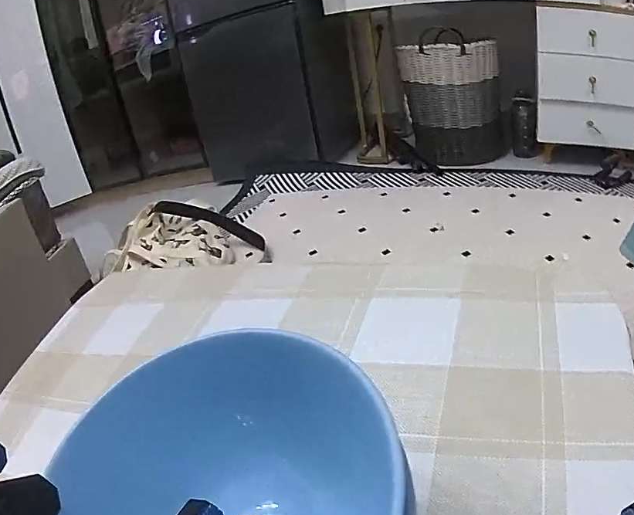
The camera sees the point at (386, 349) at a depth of 0.334 m.
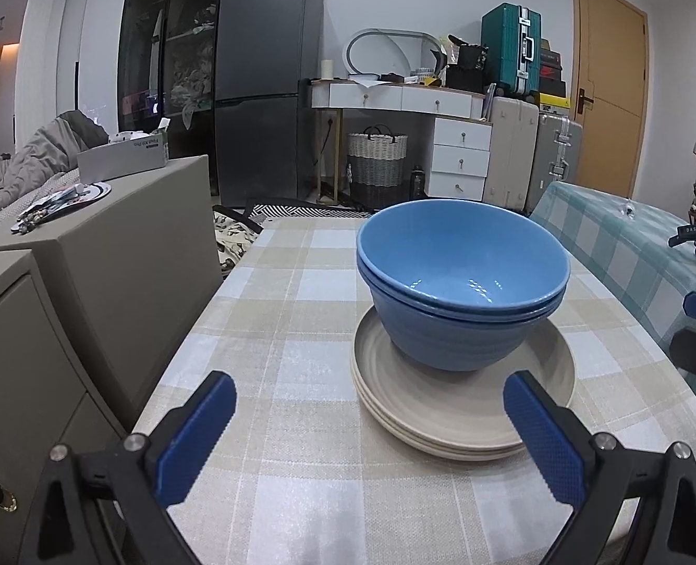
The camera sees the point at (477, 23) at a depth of 1.531 m.
